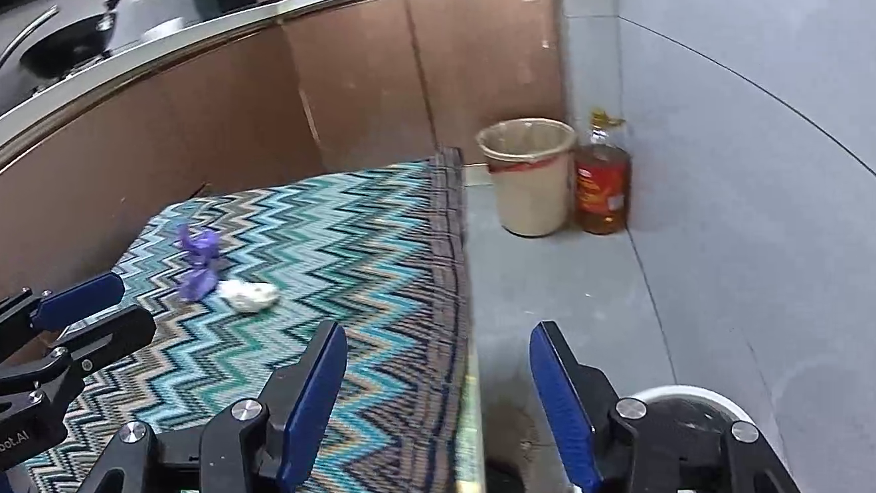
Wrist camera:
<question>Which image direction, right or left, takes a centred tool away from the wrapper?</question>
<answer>Right</answer>
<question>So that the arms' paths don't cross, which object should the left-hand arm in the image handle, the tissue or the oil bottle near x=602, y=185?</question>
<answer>The tissue</answer>
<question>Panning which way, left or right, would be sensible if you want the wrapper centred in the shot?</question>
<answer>Left</answer>
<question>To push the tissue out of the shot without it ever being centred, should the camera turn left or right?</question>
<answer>Right</answer>
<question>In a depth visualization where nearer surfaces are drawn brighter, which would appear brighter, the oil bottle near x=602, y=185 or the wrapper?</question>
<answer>The wrapper</answer>
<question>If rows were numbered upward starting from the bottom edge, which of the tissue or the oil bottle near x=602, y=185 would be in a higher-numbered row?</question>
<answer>The oil bottle</answer>
